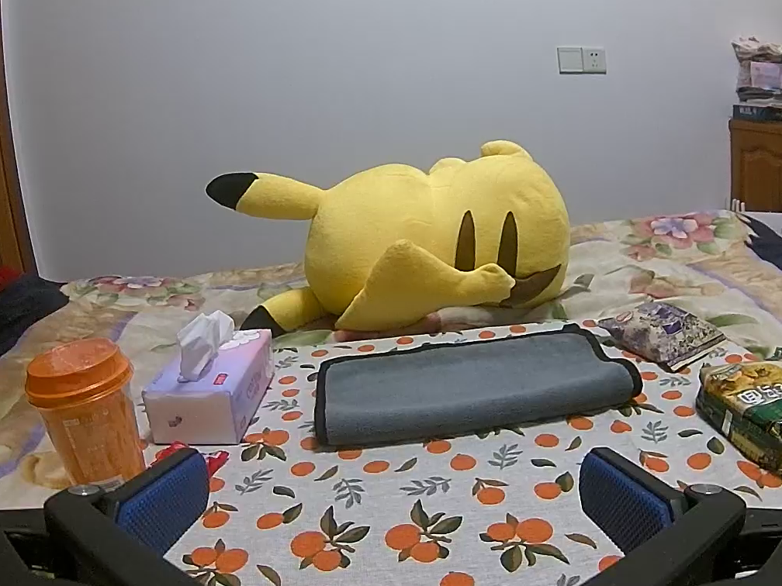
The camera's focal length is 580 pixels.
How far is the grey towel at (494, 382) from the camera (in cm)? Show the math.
Physical size ≈ 30.3 cm
Edge pixels: (313, 406), (634, 365)
Size in pixels = √((634 - 313)² + (406 - 365)²) = 324 px
Distance = focal length · physical size / size in pixels = 580 · 30.3 / 324 = 54.2 cm
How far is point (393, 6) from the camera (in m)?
1.621
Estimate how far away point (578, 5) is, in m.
1.637
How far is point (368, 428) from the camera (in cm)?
48.3
